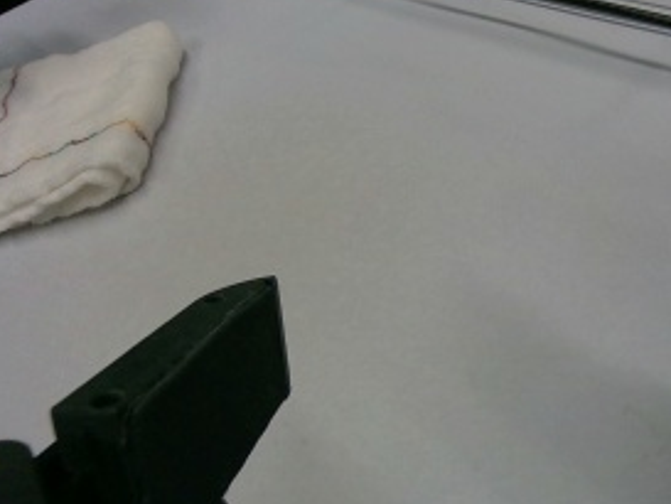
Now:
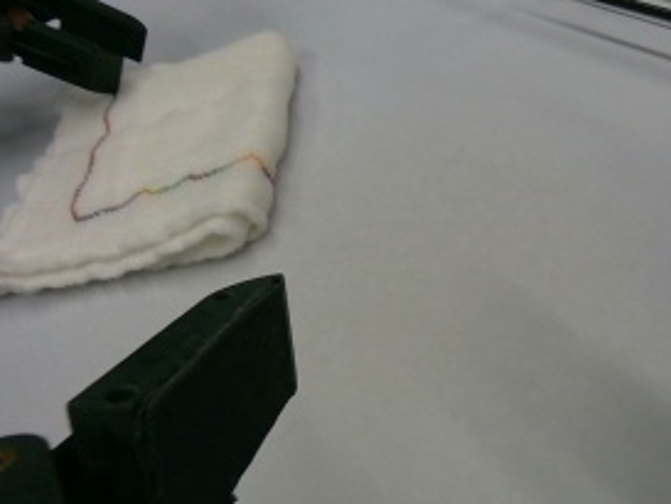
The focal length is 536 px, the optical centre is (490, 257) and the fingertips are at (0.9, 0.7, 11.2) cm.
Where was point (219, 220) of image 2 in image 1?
[92, 171]
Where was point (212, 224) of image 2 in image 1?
[85, 175]
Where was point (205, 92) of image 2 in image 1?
[94, 74]
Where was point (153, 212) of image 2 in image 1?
[37, 173]
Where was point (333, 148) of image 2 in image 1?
[206, 115]
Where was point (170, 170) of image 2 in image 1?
[56, 139]
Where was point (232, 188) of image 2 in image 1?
[105, 146]
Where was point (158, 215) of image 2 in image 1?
[41, 174]
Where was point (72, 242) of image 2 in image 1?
out of view
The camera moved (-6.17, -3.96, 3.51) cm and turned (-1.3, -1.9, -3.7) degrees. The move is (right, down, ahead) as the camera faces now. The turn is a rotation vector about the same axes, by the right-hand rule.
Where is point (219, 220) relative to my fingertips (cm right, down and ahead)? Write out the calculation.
Match in image 1: (92, 171)
Lens distortion: small
Corrected for the turn = (92, 171) rotated by (1.3, 1.9, 3.7) degrees = (124, 136)
Parallax in x = 124 - 219 = -95 px
Pixels from centre = 124 - 490 = -366 px
Depth = (focal length * move right - pixels from centre * move ahead) / parallax = (536 * (-6.17) - (-366) * 3.51) / (-95) = (-3307.12 - (-1284.66)) / (-95) = -2022.46 / (-95) = 21.3 cm
Right of the camera = (x - centre x) * depth / focal length = (219 - 490) * 21.3 / 536 = -10.8 cm
Down from the camera = (y - centre y) * depth / focal length = (220 - 257) * 21.3 / 536 = -1.5 cm
From the fingertips = (right, down, depth) - fingertips = (-10.8, -1.5, 21.3) - (0.9, 0.7, 11.2) = (-11.7, -2.2, 10.1) cm
Between the fingers? no
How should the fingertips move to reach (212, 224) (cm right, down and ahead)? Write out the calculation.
Match in image 1: (85, 175)
Lens distortion: small
Corrected for the turn = (85, 175) rotated by (1.3, 1.9, 3.7) degrees = (117, 140)
Parallax in x = 117 - 212 = -95 px
Pixels from centre = 117 - 490 = -373 px
Depth = (focal length * move right - pixels from centre * move ahead) / parallax = (536 * (-6.17) - (-373) * 3.51) / (-95) = (-3307.12 - (-1309.23)) / (-95) = -1997.89 / (-95) = 21.0 cm
Right of the camera = (x - centre x) * depth / focal length = (212 - 490) * 21.0 / 536 = -10.9 cm
Down from the camera = (y - centre y) * depth / focal length = (224 - 257) * 21.0 / 536 = -1.3 cm
From the fingertips = (right, down, depth) - fingertips = (-10.9, -1.3, 21.0) - (0.9, 0.7, 11.2) = (-11.8, -2.0, 9.8) cm
Between the fingers? no
